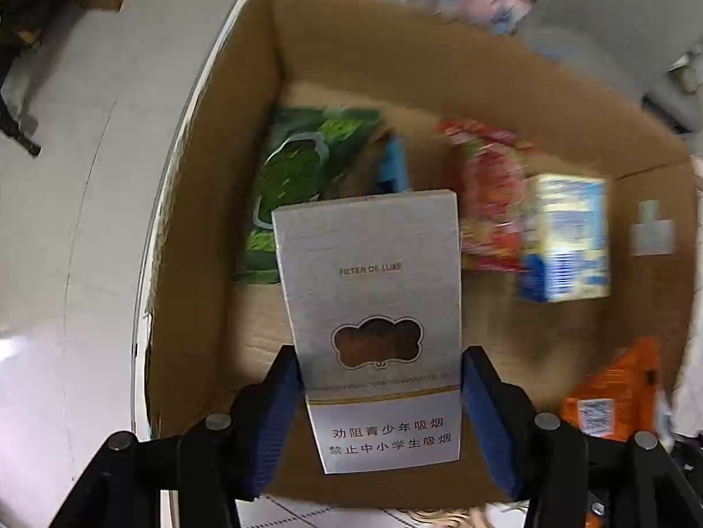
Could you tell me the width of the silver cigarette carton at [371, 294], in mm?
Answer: 53
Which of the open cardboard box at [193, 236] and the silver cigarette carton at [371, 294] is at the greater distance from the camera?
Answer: open cardboard box
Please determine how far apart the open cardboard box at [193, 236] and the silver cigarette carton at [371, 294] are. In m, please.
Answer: 0.122
